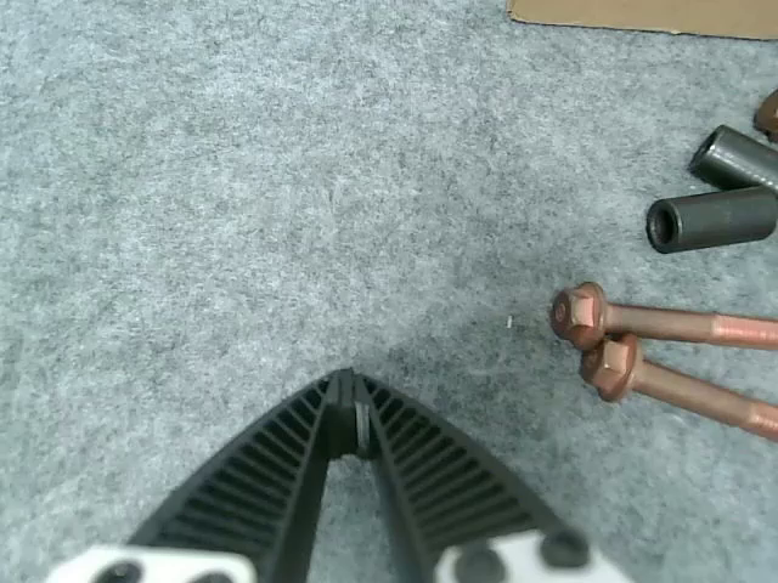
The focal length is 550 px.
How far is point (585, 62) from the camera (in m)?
0.213
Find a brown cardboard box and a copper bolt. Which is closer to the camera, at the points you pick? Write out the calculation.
Brown cardboard box: at (725, 18), depth ≈ 21.2 cm
Copper bolt: at (585, 316), depth ≈ 15.7 cm
Depths: 15.7 < 21.2
Closer to the camera: copper bolt
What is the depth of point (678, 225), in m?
0.171
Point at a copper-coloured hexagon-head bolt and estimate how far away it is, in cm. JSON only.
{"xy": [766, 120], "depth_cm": 19.7}
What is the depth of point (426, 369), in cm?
16.5
